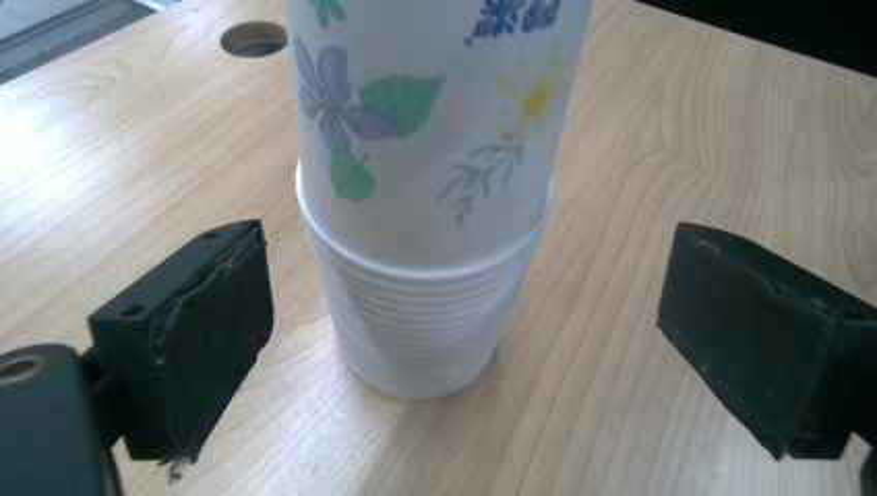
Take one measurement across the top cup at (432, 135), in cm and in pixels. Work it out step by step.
True span ≈ 5.4 cm
Endpoints: (298, 135), (559, 135)
Span in the image = 559 - 298 = 261 px
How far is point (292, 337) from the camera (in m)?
0.200
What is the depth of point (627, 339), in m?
0.210
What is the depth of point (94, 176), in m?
0.245
